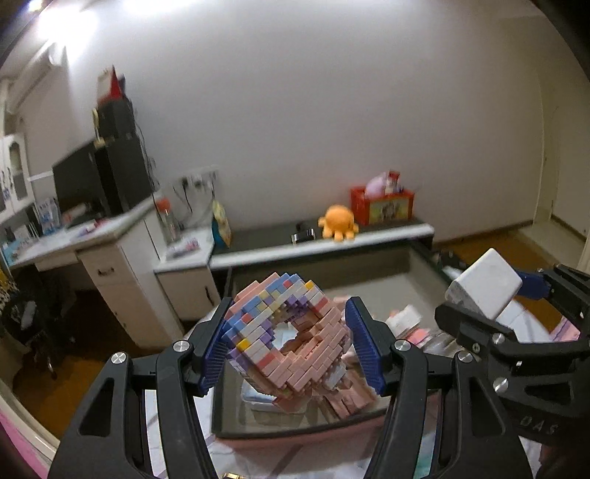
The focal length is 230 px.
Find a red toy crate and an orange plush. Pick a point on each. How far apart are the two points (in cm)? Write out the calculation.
Red toy crate: pixel (382, 205), depth ≈ 111.9 cm
Orange plush: pixel (339, 223), depth ≈ 105.4 cm
Gap across the image ≈ 27.7 cm
Depth gap = 111.9 - 105.4 = 6.5 cm
Distance = √(gap across the image² + depth gap²) = √(27.7² + 6.5²) = 28.5 cm
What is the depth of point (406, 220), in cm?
117.1
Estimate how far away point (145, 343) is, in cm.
100.4
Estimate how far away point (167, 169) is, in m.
1.11
